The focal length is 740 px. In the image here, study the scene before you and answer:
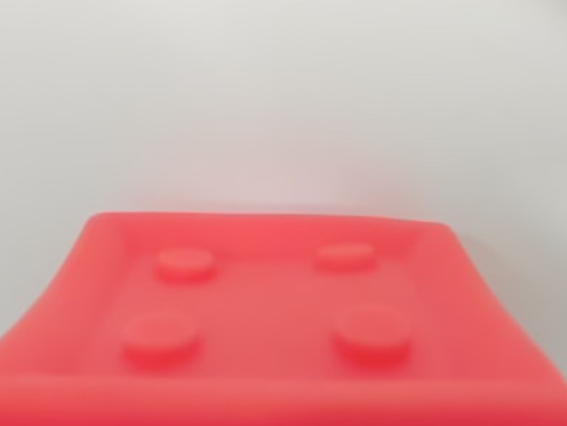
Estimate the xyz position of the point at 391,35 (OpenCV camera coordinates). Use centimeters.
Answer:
(1.6, -2.6, 11.0)

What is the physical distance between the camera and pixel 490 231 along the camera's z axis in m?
0.118

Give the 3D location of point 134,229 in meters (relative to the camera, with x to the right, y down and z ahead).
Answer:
(-0.021, 0.002, 0.102)

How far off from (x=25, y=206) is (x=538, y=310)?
85 millimetres

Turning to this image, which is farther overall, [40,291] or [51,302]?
[40,291]

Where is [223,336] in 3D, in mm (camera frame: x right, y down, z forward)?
(-6, 13, 76)

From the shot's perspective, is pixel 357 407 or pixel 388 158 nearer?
pixel 357 407

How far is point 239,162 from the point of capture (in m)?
0.115

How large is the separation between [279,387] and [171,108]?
5.9 cm

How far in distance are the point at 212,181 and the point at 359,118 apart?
0.025m

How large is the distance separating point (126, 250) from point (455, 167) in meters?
0.052

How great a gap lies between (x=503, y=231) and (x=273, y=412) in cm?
6.5

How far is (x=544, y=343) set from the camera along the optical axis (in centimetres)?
12.4

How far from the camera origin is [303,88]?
11.2cm

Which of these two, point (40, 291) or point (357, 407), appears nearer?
point (357, 407)

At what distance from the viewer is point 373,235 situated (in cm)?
10.3

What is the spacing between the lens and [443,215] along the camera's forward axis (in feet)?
0.386

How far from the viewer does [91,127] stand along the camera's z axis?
4.47 inches

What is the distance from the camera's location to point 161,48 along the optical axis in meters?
0.111

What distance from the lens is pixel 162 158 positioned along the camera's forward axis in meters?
0.115
